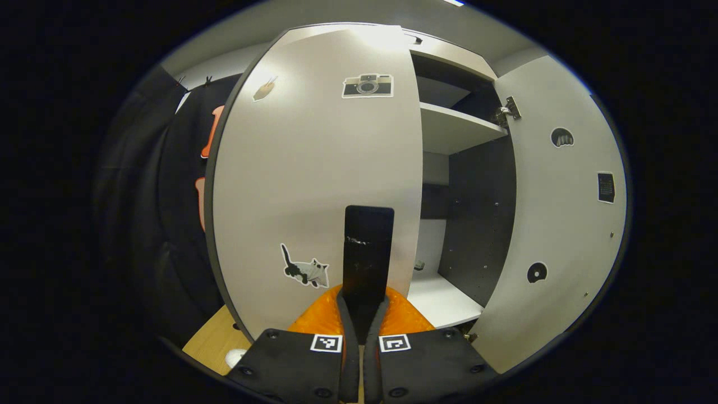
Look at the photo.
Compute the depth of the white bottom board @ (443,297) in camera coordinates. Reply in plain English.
The white bottom board @ (443,297) sits about 356 millimeters away.
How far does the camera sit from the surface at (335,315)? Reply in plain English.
I'd say 92 millimeters.
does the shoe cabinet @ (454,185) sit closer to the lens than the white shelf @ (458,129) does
no
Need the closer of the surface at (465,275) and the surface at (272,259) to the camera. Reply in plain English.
The surface at (272,259) is closer to the camera.
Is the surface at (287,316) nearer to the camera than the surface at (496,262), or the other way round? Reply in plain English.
Closer: the surface at (287,316)
